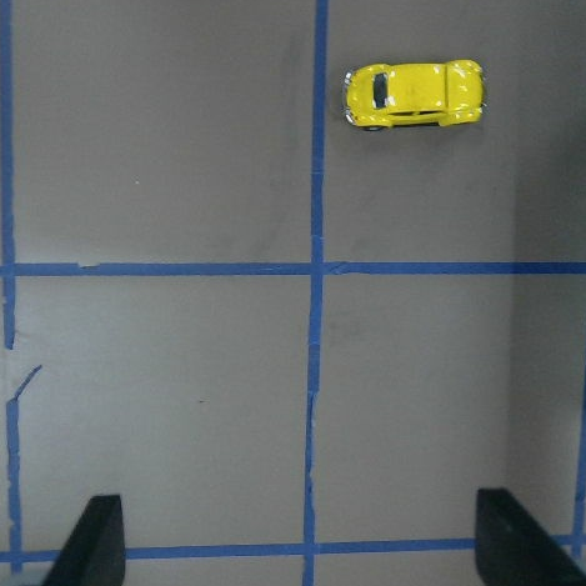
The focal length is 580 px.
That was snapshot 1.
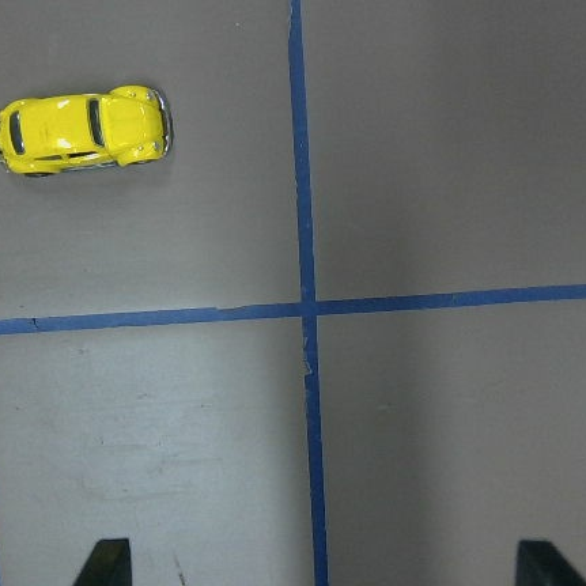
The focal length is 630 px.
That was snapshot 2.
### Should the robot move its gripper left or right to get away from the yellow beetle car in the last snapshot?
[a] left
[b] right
b

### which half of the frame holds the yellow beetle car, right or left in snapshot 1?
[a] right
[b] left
a

